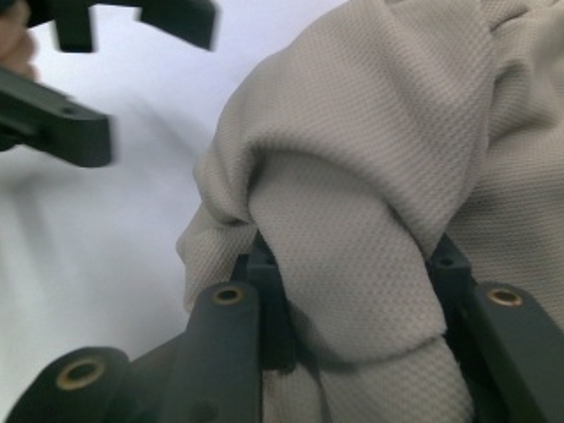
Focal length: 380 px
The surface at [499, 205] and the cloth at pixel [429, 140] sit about 6 cm from each other.
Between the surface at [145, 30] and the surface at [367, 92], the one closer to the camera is the surface at [367, 92].
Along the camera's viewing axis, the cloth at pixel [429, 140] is 7 cm out.
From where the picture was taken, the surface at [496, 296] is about 7 cm away.
